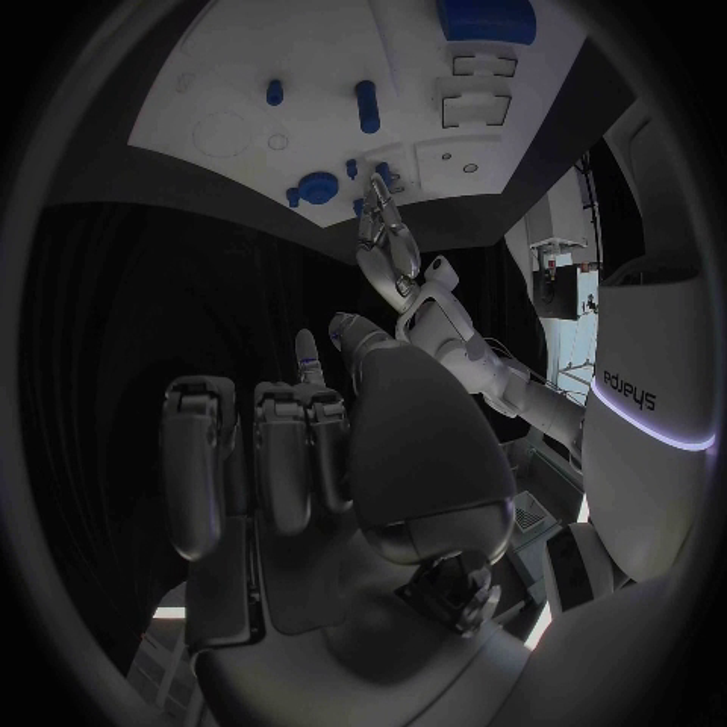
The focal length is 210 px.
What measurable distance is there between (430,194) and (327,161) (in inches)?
8.10

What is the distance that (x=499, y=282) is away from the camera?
4.062ft

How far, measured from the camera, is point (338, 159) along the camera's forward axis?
0.22 meters

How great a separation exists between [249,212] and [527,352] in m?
1.73

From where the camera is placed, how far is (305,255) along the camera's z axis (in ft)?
2.85

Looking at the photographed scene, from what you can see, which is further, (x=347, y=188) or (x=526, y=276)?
(x=526, y=276)

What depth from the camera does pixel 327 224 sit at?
1.387ft

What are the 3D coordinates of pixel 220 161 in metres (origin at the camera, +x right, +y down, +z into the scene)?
(-0.165, -0.192, 0.161)

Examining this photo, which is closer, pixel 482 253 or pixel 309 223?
pixel 309 223

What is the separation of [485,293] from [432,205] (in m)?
1.12

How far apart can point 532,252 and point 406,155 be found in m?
1.91

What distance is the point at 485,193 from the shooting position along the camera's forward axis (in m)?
0.29

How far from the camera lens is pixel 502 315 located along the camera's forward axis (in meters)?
1.21

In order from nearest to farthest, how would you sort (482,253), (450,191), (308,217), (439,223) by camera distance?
(450,191), (308,217), (439,223), (482,253)

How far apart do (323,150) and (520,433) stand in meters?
1.78

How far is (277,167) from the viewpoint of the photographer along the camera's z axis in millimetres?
208

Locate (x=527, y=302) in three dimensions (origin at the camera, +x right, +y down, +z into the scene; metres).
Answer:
(1.311, -0.374, 1.233)

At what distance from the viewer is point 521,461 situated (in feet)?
7.47

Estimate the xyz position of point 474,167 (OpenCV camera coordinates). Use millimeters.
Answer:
(170, -230, 218)

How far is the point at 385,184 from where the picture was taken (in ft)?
0.76

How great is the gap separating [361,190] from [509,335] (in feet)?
4.59

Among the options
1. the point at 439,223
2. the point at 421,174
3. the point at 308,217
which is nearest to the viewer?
the point at 421,174

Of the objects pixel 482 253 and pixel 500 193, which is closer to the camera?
pixel 500 193
